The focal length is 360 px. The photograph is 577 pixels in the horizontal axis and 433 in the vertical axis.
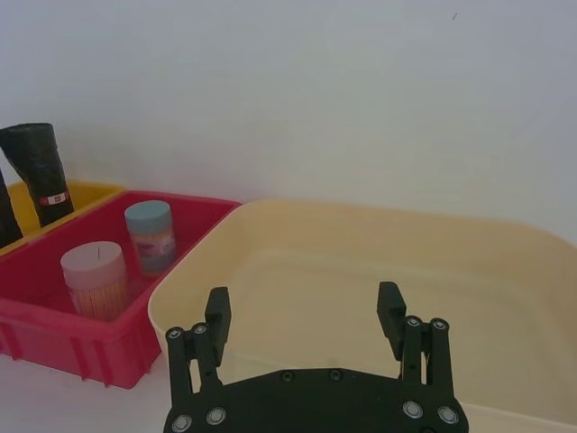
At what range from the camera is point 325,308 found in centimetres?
37.4

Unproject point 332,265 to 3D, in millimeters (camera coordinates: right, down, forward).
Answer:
(52, 60, 436)

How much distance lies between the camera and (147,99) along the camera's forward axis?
442 millimetres

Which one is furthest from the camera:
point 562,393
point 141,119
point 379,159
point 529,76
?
point 141,119

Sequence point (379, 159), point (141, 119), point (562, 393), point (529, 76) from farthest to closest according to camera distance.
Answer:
point (141, 119) > point (379, 159) > point (529, 76) > point (562, 393)

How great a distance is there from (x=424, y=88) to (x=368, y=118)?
0.062 metres

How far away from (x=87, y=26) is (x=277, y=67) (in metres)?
0.242

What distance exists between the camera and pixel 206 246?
1.138 ft

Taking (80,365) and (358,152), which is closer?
(80,365)

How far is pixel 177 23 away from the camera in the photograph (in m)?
0.394

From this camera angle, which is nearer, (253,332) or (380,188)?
(253,332)

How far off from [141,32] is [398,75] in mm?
294

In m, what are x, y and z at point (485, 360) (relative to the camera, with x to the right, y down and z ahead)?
(0.166, 0.122, 0.298)

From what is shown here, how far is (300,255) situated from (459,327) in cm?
19.5

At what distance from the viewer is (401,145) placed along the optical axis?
38.1 cm

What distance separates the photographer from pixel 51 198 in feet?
1.442

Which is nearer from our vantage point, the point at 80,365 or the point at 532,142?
the point at 80,365

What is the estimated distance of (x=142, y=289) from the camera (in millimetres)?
395

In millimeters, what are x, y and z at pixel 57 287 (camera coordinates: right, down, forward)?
(-254, 77, 383)

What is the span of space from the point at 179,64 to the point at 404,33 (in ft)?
0.822

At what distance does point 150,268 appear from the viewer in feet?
1.330

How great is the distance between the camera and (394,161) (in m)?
0.391

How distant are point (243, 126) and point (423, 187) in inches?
8.62
